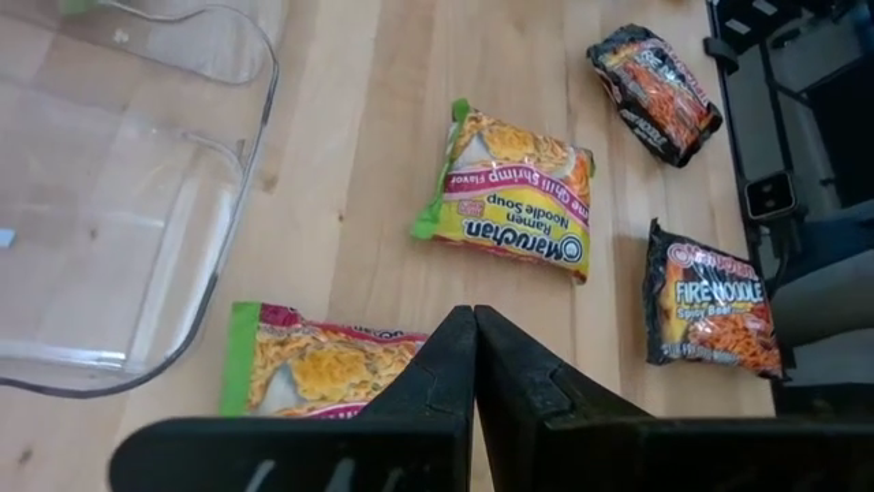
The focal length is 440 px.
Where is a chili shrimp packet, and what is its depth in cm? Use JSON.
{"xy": [508, 207], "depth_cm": 31.2}
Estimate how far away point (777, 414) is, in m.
0.416
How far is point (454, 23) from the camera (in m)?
0.394
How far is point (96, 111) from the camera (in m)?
0.260
